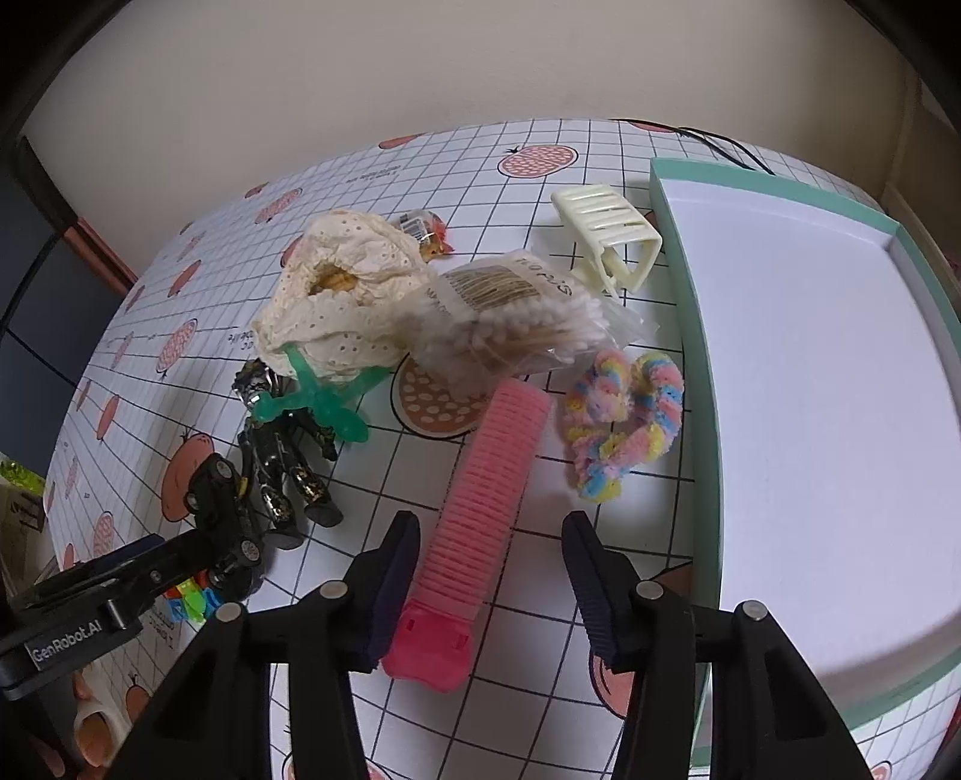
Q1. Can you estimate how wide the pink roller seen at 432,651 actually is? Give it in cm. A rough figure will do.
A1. Something like 2 centimeters.

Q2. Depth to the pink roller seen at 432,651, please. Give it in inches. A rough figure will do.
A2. Somewhere near 4 inches.

